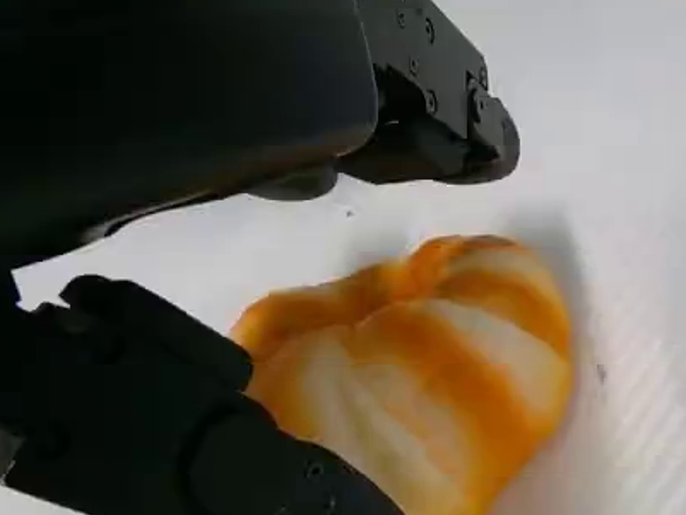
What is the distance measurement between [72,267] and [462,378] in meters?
0.298

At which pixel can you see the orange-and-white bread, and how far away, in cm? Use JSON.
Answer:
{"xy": [413, 387], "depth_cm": 14.5}

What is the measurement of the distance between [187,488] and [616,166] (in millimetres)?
174

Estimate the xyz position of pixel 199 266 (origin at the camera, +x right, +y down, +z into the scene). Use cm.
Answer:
(-6.5, 0.4, 31.2)

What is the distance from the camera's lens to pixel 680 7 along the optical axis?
247mm

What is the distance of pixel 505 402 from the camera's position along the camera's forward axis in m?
0.147

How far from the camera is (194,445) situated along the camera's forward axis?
0.090 metres

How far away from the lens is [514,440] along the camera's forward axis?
14.8 centimetres

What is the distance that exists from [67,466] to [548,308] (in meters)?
0.116

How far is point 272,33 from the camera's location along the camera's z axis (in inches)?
2.93

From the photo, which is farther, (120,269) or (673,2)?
(120,269)

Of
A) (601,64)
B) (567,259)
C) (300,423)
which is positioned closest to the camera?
(300,423)

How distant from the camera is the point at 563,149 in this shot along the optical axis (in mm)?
231

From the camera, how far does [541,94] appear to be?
0.843ft

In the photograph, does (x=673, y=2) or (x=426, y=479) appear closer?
(x=426, y=479)

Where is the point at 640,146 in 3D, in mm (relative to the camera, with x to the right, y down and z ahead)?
(95, -36, 213)

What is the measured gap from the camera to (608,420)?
0.160m

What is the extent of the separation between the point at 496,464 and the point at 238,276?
16.6cm
